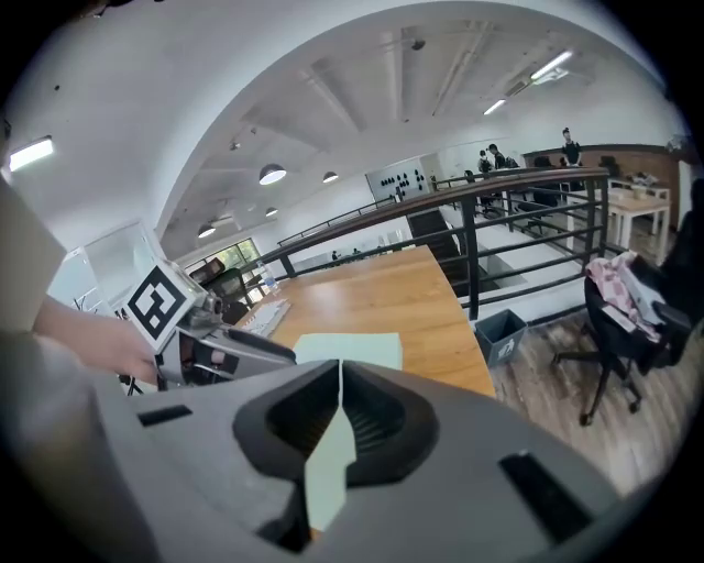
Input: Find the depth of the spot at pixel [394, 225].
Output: Approximately 6.27 m.
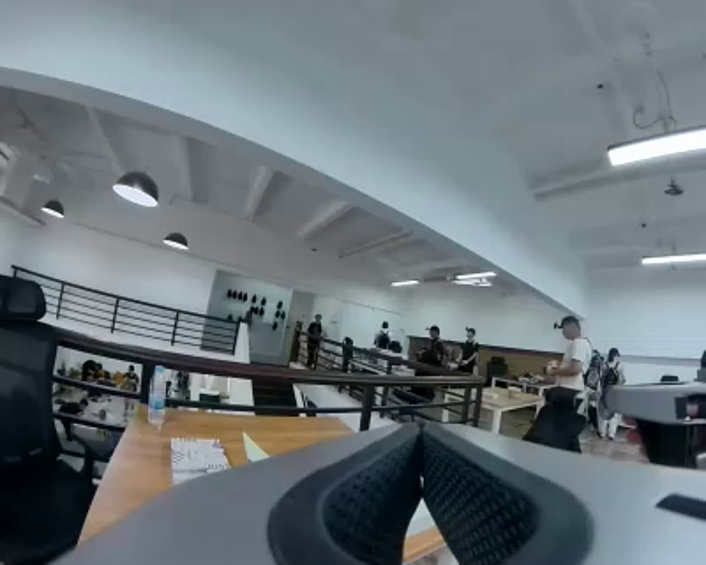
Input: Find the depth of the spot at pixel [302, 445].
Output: Approximately 1.03 m.
